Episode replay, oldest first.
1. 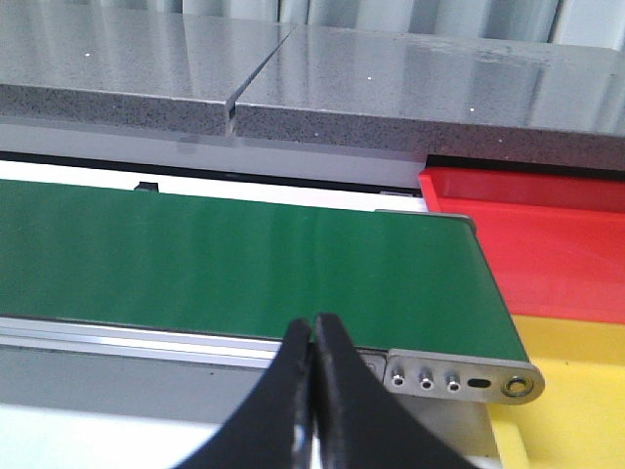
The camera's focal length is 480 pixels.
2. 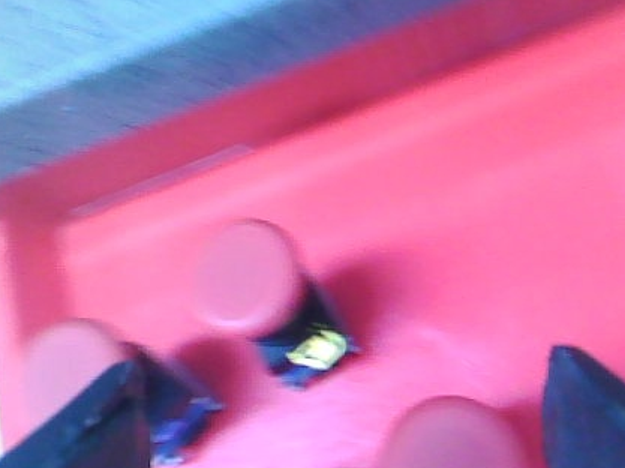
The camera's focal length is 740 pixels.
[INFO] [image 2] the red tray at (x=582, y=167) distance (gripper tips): 0.204 meters.
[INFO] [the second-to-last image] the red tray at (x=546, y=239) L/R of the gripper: Right.
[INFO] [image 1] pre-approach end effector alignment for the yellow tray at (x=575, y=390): Right by 0.172 meters and down by 0.146 meters.
